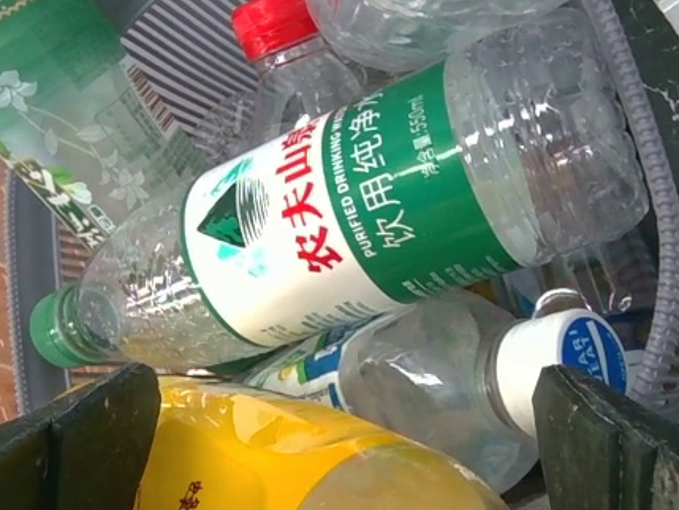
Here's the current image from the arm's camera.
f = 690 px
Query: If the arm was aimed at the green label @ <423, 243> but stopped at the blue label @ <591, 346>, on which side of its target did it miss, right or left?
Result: Right
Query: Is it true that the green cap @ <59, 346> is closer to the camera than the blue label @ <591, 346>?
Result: No
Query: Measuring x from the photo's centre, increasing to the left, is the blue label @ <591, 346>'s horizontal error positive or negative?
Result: Negative
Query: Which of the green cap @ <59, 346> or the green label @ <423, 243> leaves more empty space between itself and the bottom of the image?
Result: The green label
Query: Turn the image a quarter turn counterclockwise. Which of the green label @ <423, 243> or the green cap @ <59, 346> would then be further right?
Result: The green cap
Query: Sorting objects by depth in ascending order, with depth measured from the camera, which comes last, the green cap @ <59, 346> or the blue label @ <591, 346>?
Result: The green cap
